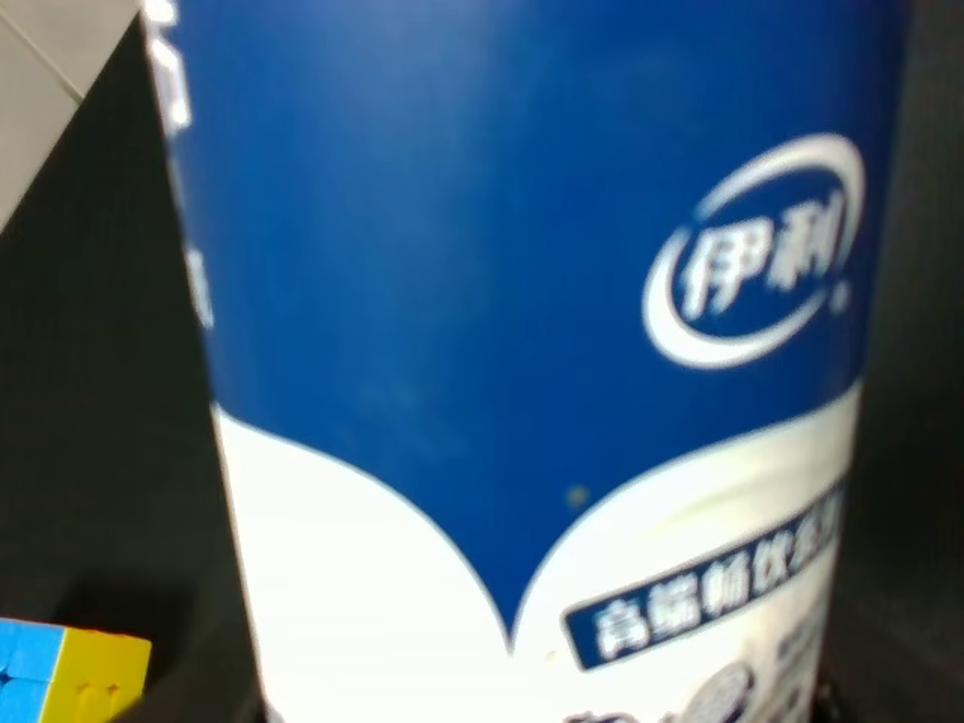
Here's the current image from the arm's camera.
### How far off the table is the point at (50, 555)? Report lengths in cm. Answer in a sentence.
Its height is 0.0 cm.

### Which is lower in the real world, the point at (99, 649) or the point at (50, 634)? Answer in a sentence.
The point at (99, 649) is lower.

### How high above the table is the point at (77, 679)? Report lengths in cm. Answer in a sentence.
Its height is 4.0 cm.

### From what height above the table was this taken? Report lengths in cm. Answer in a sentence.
The camera is at 34.4 cm.

